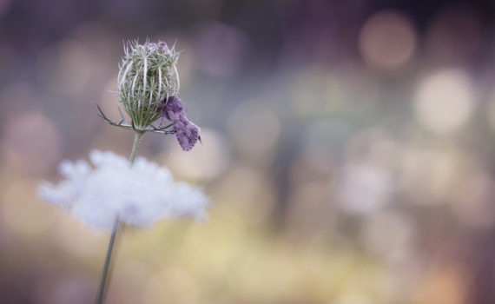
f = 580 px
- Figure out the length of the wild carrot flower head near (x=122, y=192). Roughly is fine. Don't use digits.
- Seven centimetres
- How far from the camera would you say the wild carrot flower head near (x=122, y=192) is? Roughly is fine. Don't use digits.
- Twenty-three centimetres
